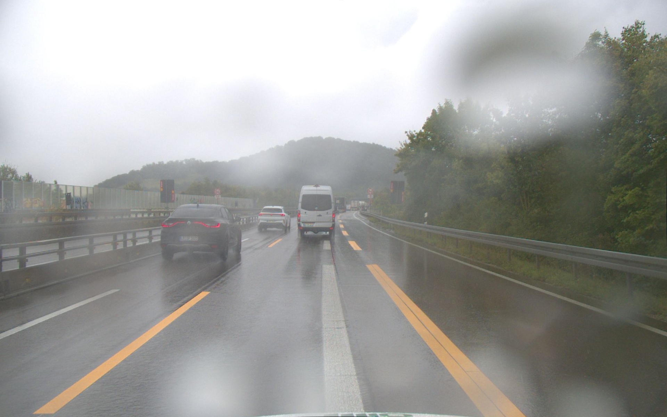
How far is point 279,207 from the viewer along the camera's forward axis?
1366 inches

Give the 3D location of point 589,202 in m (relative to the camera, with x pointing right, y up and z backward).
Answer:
(8.14, 0.09, -18.26)

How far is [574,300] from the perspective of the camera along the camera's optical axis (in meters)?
9.39

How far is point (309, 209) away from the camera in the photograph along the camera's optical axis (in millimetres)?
28637

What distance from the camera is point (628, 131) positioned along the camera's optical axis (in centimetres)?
1653

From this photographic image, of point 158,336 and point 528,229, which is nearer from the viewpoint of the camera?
point 158,336

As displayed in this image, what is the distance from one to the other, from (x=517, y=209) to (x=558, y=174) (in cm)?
412

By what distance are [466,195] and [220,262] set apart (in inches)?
896

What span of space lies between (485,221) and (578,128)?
429 inches

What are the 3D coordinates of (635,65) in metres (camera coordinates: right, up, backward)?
(9.04, 4.04, -17.08)

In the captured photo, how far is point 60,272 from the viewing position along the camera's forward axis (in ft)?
37.0

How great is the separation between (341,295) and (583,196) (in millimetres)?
12900

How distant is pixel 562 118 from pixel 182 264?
626 inches

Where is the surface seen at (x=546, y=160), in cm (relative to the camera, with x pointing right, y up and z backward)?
(963, 198, -2606)

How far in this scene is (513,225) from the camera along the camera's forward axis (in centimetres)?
2501

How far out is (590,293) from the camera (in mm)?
10304

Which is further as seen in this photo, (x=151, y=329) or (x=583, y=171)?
(x=583, y=171)

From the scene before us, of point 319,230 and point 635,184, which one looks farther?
point 319,230

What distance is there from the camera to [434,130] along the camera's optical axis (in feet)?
148

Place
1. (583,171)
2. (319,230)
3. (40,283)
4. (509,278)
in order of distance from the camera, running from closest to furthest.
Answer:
(40,283) < (509,278) < (583,171) < (319,230)

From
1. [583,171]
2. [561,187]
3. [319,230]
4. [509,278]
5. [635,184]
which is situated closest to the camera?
[509,278]

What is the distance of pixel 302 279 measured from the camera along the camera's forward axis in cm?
2834

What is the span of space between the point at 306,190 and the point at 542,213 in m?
11.9
